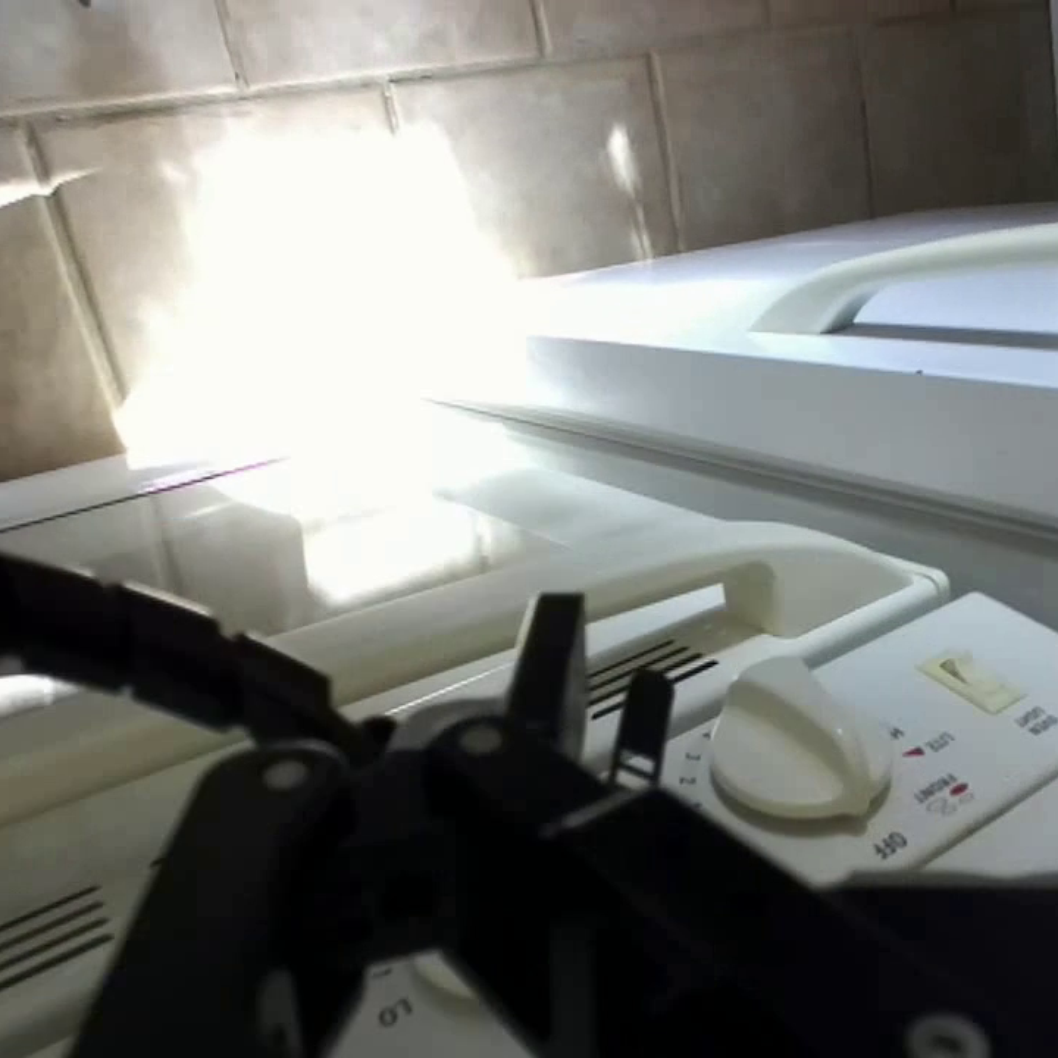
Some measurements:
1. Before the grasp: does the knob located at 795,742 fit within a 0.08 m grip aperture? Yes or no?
Yes
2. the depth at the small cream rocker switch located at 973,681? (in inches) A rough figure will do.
Approximately 13 in
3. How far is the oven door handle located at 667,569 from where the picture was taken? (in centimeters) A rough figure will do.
Approximately 35 cm
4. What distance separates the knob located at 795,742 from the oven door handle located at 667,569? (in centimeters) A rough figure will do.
Approximately 8 cm
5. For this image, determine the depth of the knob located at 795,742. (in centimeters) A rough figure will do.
Approximately 29 cm
